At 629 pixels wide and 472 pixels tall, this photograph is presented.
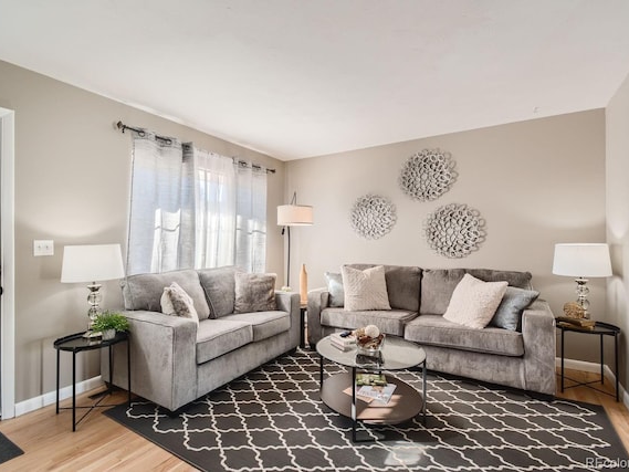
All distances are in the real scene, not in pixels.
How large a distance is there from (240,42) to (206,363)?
225 centimetres

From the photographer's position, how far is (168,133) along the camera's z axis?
11.3ft

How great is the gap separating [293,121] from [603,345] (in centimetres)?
360

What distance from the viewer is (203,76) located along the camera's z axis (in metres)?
2.58

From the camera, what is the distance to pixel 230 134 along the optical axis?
3962 mm

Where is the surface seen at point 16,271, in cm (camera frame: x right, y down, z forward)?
(-214, 25, 236)

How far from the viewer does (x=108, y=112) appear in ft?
9.62

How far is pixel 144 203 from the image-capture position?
125 inches

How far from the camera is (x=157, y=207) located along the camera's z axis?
129 inches

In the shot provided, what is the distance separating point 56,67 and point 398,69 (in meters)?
2.50

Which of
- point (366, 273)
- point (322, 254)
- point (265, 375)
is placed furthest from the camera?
point (322, 254)

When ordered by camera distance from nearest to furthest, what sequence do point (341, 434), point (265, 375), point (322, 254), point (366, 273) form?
1. point (341, 434)
2. point (265, 375)
3. point (366, 273)
4. point (322, 254)

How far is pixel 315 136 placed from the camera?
4.07 metres

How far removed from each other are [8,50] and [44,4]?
726 mm

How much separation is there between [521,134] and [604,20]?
69.2 inches

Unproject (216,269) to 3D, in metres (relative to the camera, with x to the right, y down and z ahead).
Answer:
(-1.06, 0.36, 3.62)

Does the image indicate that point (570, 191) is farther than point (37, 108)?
Yes

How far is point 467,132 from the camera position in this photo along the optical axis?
3897mm

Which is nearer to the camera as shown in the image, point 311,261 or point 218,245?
point 218,245

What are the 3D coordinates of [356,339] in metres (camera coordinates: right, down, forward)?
(0.29, 0.74, 2.41)

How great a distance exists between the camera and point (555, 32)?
2076 millimetres

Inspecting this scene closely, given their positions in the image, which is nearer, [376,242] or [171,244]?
[171,244]

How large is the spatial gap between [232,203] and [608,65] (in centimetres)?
361
